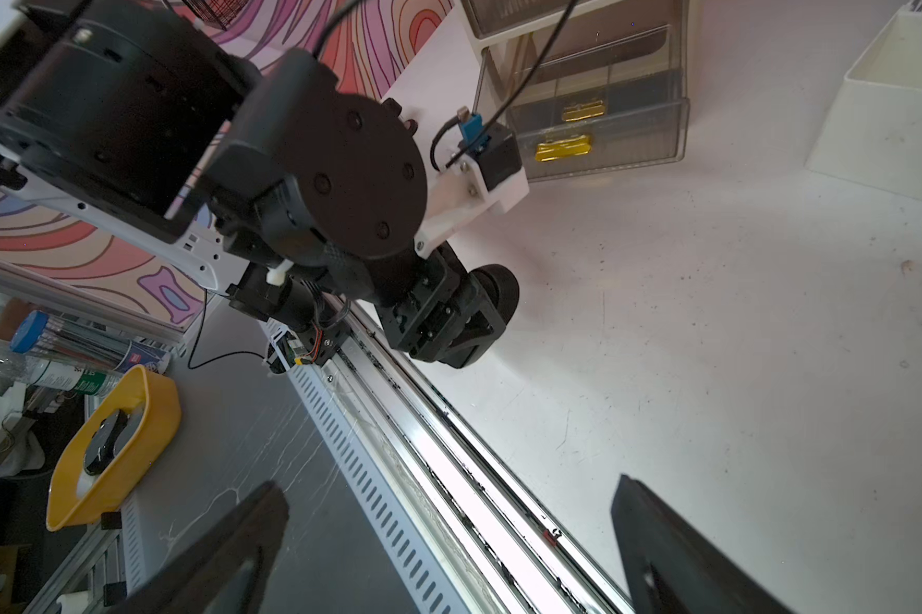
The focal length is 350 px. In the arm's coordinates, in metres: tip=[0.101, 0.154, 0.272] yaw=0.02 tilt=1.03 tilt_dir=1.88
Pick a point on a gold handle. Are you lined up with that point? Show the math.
Gold handle: pixel (576, 146)
Going straight down, the gripper lands at: (584, 505)
Offset right in the picture: about 0.052 m (as if seen from straight overhead; perspective puts the point's pixel left of the landing spot)
Offset up in the picture: about 0.267 m
Picture right, in the arm's axes = (cos(yaw), sin(yaw)) = (cos(0.02), sin(0.02)) = (1.000, 0.020)
Picture up, in the arm's axes = (-sin(yaw), cos(yaw)) = (-0.020, 1.000)
Move = offset right * picture right + offset up * picture up = 0.052 * (1.000, 0.020) + 0.267 * (-0.020, 1.000) = (0.047, 0.268) m
New position = tip + move = (0.101, 0.154) + (0.047, 0.268) = (0.148, 0.422) m
Length of the move = sqrt(0.047^2 + 0.268^2) = 0.272 m
Lined up (within 0.02 m)? 0.272 >= 0.02, so no
